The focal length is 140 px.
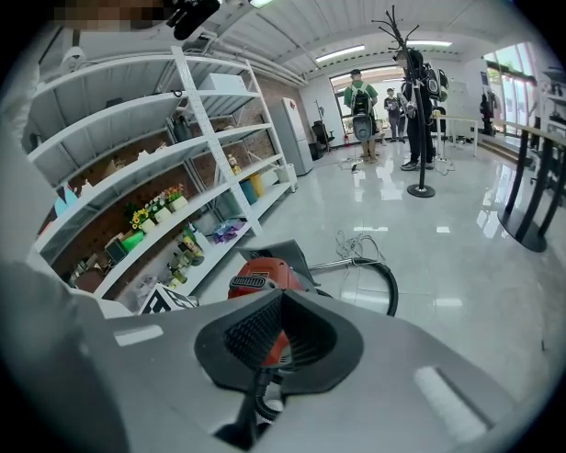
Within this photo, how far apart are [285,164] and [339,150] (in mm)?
3251

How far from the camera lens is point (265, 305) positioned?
0.087m

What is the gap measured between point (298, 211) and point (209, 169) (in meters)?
1.221

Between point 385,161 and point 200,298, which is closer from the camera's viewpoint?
point 200,298

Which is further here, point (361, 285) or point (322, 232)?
point (322, 232)

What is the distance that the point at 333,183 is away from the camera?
184.3 centimetres

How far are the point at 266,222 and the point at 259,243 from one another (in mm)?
361

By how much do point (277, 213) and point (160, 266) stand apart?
1.365 meters

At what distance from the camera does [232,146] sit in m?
1.798

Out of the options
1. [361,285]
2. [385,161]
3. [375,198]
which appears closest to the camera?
[361,285]

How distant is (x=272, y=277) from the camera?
1.133ft

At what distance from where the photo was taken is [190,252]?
1028 millimetres

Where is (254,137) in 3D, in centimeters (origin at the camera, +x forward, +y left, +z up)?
(219.2, 51.2, 156.8)

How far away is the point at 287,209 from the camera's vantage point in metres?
1.640

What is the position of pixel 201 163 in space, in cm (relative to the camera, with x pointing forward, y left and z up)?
(147.1, 98.2, 76.8)

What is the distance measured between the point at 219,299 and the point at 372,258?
103.3cm

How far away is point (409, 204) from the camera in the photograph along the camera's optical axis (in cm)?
95.1

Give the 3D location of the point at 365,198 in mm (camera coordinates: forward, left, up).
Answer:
(1257, -821, 279)

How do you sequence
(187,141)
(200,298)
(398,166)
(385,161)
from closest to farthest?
(187,141) → (200,298) → (398,166) → (385,161)

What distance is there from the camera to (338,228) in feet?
3.461

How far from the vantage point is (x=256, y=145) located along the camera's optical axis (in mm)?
2261

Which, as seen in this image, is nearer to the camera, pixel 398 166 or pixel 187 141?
pixel 187 141

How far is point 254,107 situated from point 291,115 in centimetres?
73.8
